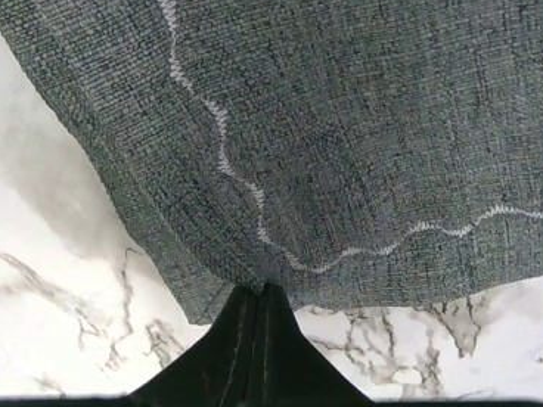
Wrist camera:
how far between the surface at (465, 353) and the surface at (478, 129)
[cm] 8.6
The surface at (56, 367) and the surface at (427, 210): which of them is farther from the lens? surface at (56, 367)
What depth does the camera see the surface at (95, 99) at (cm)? 12.8
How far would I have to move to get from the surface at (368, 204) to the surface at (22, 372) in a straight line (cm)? 14.1
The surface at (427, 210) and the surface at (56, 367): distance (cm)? 13.9
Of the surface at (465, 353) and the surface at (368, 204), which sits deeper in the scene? surface at (465, 353)
